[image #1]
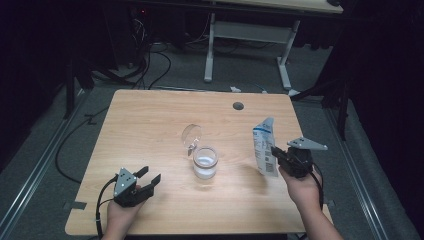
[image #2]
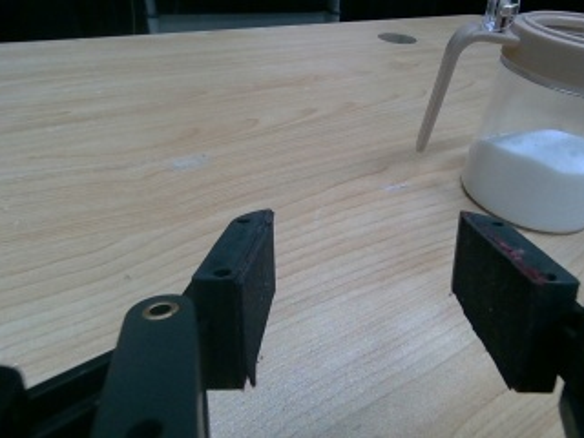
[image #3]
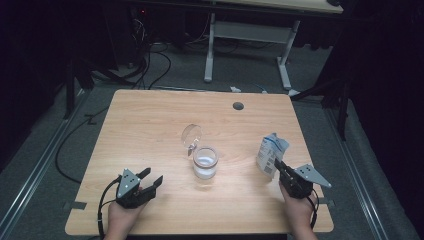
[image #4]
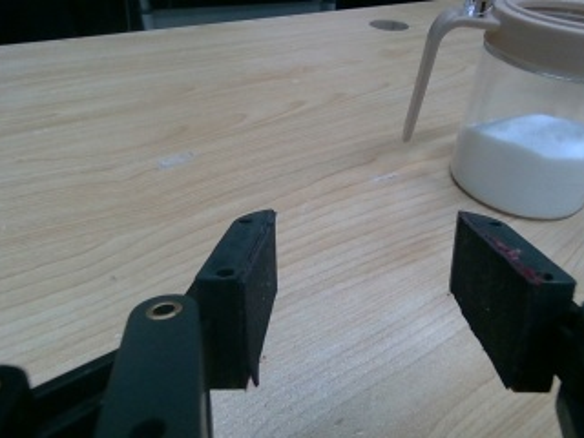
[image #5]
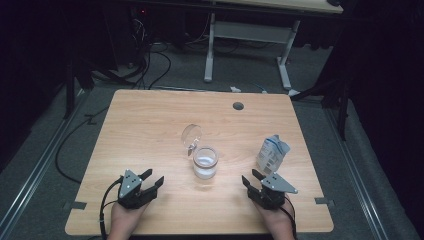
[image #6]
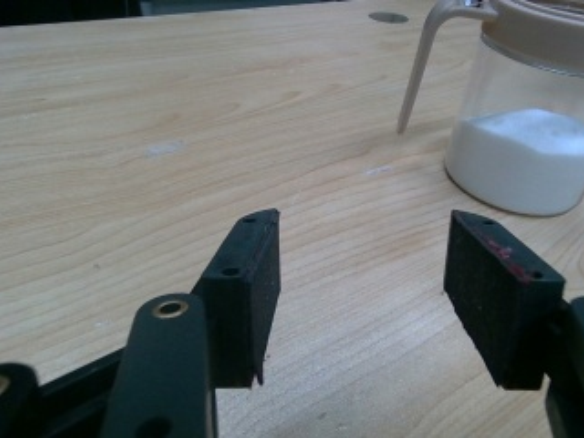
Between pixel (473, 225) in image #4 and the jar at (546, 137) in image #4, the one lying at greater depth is the jar at (546, 137) in image #4.
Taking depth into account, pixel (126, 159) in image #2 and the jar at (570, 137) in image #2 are 238 millimeters apart.
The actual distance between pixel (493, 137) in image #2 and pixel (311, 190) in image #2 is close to 102 millimeters.
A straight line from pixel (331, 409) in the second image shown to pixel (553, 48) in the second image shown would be 168 millimeters long.
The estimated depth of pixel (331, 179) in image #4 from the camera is 230 millimeters.
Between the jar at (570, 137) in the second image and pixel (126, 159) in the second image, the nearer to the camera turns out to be the jar at (570, 137) in the second image.
